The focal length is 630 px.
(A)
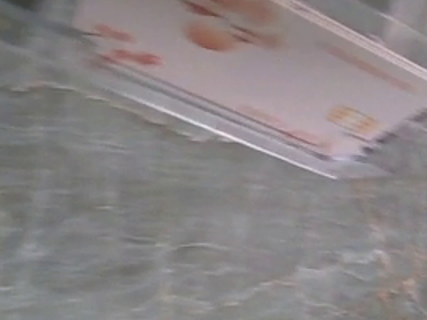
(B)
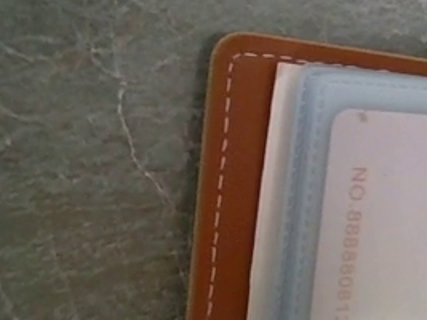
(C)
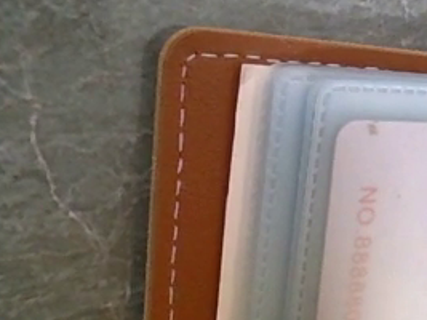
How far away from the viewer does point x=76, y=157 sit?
0.083 meters

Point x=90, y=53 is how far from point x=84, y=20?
0.004 meters

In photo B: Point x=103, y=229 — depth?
0.101 meters

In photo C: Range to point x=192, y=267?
0.087 meters

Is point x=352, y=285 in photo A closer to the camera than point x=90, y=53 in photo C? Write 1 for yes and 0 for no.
0

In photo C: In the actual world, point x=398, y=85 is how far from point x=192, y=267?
0.037 meters

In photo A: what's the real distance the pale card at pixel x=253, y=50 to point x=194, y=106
0.036 meters

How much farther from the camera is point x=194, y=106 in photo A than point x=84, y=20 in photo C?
0.103 meters

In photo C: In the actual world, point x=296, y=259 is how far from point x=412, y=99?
0.027 meters

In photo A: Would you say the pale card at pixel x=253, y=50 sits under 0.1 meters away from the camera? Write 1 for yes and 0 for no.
0

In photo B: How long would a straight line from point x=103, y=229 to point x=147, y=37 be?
0.031 meters

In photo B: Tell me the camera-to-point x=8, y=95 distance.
0.094 meters

